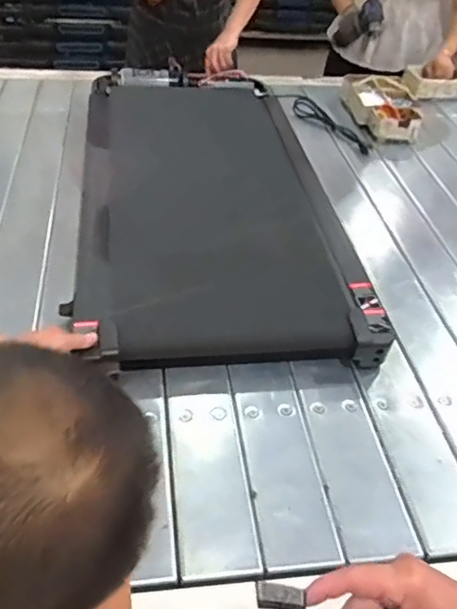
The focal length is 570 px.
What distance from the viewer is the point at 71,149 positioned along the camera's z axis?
1391 mm

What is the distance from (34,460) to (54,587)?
62mm

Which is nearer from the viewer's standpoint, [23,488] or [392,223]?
[23,488]

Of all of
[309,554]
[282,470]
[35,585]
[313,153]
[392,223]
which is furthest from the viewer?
[313,153]

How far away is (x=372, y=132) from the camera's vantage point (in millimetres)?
1620

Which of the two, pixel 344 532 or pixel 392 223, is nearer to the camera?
pixel 344 532

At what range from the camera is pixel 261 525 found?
2.358 ft

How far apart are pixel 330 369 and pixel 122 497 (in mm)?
655

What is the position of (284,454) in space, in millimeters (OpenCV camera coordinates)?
(78, 209, 797)

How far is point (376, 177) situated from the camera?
1.46 metres

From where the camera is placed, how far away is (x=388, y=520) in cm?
74.7

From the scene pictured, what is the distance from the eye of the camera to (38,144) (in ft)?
4.77

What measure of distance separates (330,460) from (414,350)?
0.29 m

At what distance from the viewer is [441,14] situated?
2.03 metres

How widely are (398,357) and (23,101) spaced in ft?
4.51

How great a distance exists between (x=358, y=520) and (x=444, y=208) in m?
0.90

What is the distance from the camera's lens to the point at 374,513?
0.75 m

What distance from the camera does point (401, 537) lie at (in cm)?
72.9

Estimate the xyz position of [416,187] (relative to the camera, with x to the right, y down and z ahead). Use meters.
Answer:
(0.472, -0.293, 1.444)

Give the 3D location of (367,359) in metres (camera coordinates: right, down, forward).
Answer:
(0.221, 0.087, 0.908)

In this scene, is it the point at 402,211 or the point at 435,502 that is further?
the point at 402,211

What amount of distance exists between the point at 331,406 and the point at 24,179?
906mm

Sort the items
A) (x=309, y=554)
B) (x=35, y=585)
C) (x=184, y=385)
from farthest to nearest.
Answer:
(x=184, y=385), (x=309, y=554), (x=35, y=585)
